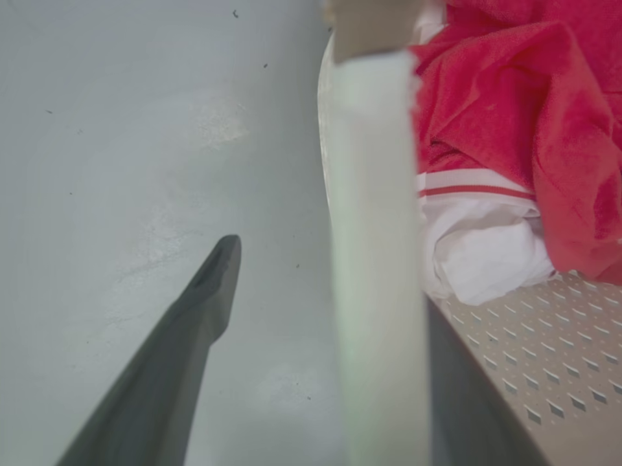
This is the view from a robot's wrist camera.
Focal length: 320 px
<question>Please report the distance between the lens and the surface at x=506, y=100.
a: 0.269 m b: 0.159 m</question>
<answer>b: 0.159 m</answer>
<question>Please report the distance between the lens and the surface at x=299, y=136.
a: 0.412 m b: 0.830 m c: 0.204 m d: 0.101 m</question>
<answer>c: 0.204 m</answer>
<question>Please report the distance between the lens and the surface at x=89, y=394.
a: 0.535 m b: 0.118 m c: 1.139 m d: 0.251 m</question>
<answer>d: 0.251 m</answer>
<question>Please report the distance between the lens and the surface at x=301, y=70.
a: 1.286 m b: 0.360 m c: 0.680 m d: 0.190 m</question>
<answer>d: 0.190 m</answer>
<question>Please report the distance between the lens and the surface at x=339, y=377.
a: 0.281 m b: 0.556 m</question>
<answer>a: 0.281 m</answer>
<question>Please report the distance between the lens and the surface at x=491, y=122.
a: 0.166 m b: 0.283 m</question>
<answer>a: 0.166 m</answer>
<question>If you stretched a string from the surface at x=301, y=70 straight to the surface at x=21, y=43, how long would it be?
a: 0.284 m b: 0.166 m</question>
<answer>b: 0.166 m</answer>
